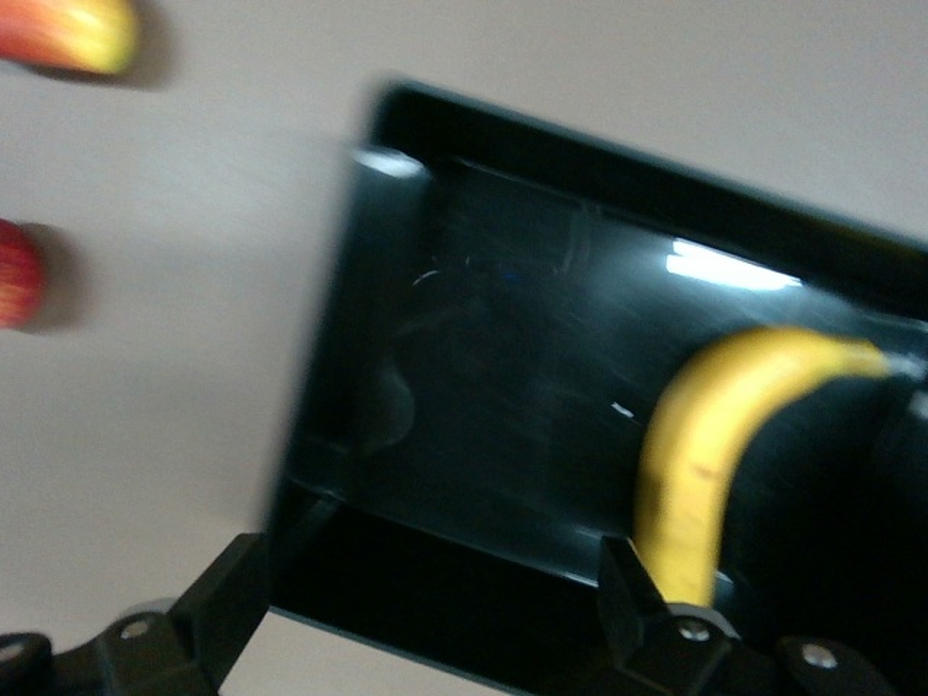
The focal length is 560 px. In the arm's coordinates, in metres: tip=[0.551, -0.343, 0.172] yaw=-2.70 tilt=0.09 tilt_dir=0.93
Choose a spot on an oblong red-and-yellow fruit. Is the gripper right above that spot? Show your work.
Oblong red-and-yellow fruit: pixel (65, 31)
Where the gripper would land: (476, 418)
Error right in the picture ≈ -0.201 m
Error up in the picture ≈ 0.213 m
Picture right, in the arm's axes = (cos(yaw), sin(yaw)) = (cos(-2.70), sin(-2.70)) = (-0.904, -0.427)
Picture up, in the arm's axes = (-sin(yaw), cos(yaw)) = (0.427, -0.904)
Move = error right · picture right + error up · picture up = -0.201 · (-0.904, -0.427) + 0.213 · (0.427, -0.904) = (0.273, -0.107) m
New position = tip + move = (0.551, -0.343) + (0.273, -0.107) = (0.824, -0.450) m
Distance to move = √(0.273² + (-0.107)²) = 0.293 m
Lined up (within 0.02 m)? 0.293 ≥ 0.02, so no
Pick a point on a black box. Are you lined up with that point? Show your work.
Black box: pixel (495, 348)
Where the gripper would land: (476, 418)
Error right in the picture ≈ 0.012 m
Error up in the picture ≈ 0.043 m
Picture right, in the arm's axes = (cos(yaw), sin(yaw)) = (cos(-2.70), sin(-2.70)) = (-0.904, -0.427)
Picture up, in the arm's axes = (-sin(yaw), cos(yaw)) = (0.427, -0.904)
Move = error right · picture right + error up · picture up = 0.012 · (-0.904, -0.427) + 0.043 · (0.427, -0.904) = (0.008, -0.044) m
New position = tip + move = (0.551, -0.343) + (0.008, -0.044) = (0.559, -0.387) m
Distance to move = √(0.008² + (-0.044)²) = 0.045 m
Lined up (within 0.02 m)? 0.045 ≥ 0.02, so no
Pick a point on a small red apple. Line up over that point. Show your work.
Small red apple: pixel (16, 277)
Where the gripper would land: (476, 418)
Error right in the picture ≈ -0.262 m
Error up in the picture ≈ 0.091 m
Picture right, in the arm's axes = (cos(yaw), sin(yaw)) = (cos(-2.70), sin(-2.70)) = (-0.904, -0.427)
Picture up, in the arm's axes = (-sin(yaw), cos(yaw)) = (0.427, -0.904)
Move = error right · picture right + error up · picture up = -0.262 · (-0.904, -0.427) + 0.091 · (0.427, -0.904) = (0.276, 0.030) m
New position = tip + move = (0.551, -0.343) + (0.276, 0.030) = (0.827, -0.313) m
Distance to move = √(0.276² + 0.030²) = 0.278 m
Lined up already (within 0.02 m)? 0.278 ≥ 0.02, so no
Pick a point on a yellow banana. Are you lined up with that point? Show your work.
Yellow banana: pixel (703, 450)
Where the gripper would land: (476, 418)
Error right in the picture ≈ 0.122 m
Error up in the picture ≈ -0.007 m
Picture right, in the arm's axes = (cos(yaw), sin(yaw)) = (cos(-2.70), sin(-2.70)) = (-0.904, -0.427)
Picture up, in the arm's axes = (-sin(yaw), cos(yaw)) = (0.427, -0.904)
Move = error right · picture right + error up · picture up = 0.122 · (-0.904, -0.427) + (-0.007) · (0.427, -0.904) = (-0.113, -0.046) m
New position = tip + move = (0.551, -0.343) + (-0.113, -0.046) = (0.438, -0.389) m
Distance to move = √((-0.113)² + (-0.046)²) = 0.122 m
Lined up (within 0.02 m)? 0.122 ≥ 0.02, so no
